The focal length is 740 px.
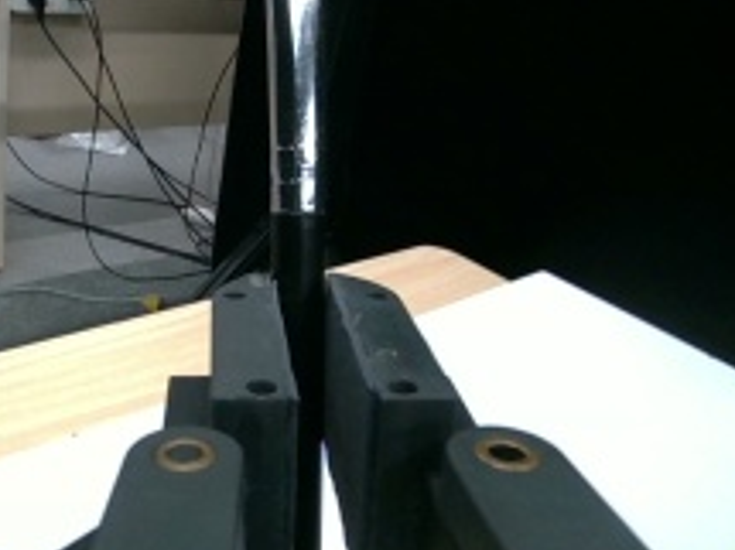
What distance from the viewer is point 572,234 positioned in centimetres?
110.7

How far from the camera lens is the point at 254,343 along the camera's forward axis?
0.283 feet

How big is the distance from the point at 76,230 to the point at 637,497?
5.842ft

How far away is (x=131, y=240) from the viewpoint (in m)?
1.90

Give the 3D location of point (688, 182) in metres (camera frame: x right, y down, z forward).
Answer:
(0.388, -0.113, 0.994)

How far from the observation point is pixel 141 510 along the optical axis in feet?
0.20

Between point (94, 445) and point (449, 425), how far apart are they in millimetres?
267

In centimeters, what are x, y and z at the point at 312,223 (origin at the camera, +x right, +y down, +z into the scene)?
(-0.7, -0.6, 9.4)

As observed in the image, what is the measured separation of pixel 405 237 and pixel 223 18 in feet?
2.46

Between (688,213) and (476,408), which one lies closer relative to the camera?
(476,408)

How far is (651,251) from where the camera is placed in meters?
1.04

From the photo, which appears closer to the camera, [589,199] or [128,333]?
[128,333]

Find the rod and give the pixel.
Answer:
(299, 391)

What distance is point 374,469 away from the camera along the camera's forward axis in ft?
0.26

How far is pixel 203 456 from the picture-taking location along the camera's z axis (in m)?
0.07

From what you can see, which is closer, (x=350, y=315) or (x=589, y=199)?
(x=350, y=315)

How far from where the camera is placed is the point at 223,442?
0.228ft

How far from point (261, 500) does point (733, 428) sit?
0.44 meters
